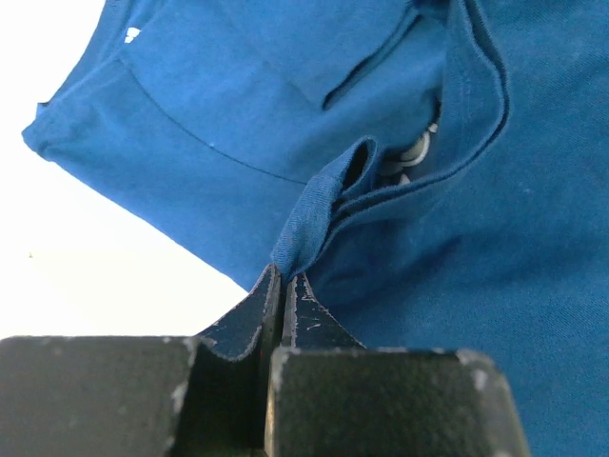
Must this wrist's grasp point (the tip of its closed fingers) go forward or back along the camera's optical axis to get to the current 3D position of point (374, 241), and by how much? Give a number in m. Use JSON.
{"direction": "forward", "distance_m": 0.020}

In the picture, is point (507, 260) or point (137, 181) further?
point (137, 181)

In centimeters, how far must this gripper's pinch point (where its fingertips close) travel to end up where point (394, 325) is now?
5.8

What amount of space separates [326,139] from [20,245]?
25.8 centimetres

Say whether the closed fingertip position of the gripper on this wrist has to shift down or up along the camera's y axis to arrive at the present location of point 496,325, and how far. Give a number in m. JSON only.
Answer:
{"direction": "down", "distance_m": 0.022}

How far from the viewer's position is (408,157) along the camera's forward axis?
19.2 centimetres

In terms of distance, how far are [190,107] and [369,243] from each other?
5.60 inches

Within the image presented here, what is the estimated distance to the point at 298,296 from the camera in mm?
108

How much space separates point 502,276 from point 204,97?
0.625 ft

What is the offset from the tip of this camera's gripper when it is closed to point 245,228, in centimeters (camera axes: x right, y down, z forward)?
(-2.7, -1.9, 6.1)

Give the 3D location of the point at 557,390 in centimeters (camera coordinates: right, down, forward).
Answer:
(10.4, 6.5, 15.0)

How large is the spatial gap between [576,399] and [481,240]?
0.238ft

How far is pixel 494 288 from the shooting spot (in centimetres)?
16.2

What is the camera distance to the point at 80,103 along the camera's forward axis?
0.830 feet

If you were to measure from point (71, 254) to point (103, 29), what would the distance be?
0.166 meters

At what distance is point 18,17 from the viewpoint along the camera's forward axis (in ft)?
0.970

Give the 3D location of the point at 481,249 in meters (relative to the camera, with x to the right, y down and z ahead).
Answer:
(0.080, 0.008, 0.165)

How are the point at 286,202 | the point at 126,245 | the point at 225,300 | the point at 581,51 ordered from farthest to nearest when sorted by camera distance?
the point at 126,245 → the point at 225,300 → the point at 286,202 → the point at 581,51

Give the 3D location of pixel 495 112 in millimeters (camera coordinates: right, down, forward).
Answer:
(72, -44, 139)

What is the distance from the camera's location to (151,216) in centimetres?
23.5

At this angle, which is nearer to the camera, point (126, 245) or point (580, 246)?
point (580, 246)

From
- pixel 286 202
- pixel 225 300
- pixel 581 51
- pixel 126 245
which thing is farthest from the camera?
pixel 126 245

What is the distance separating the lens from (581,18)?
5.79 inches

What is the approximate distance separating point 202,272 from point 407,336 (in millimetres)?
130

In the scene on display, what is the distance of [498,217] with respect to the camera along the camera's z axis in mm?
163

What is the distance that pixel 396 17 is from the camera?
0.180 meters
